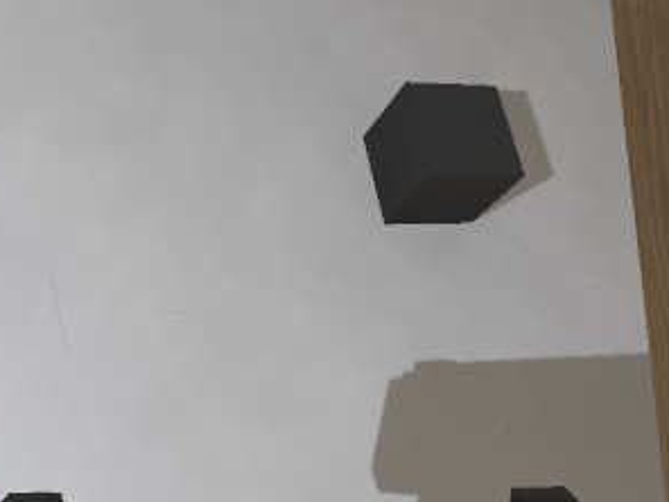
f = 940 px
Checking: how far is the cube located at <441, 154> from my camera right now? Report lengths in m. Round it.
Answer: 0.41 m, roughly.
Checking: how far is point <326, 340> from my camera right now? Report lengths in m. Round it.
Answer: 0.41 m, roughly.
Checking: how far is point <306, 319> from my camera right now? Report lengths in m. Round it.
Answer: 0.41 m, roughly.
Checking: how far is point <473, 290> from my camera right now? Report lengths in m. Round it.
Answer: 0.45 m, roughly.
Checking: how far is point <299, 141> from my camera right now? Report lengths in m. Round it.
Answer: 0.45 m, roughly.
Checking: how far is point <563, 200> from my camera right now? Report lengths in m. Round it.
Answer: 0.50 m, roughly.
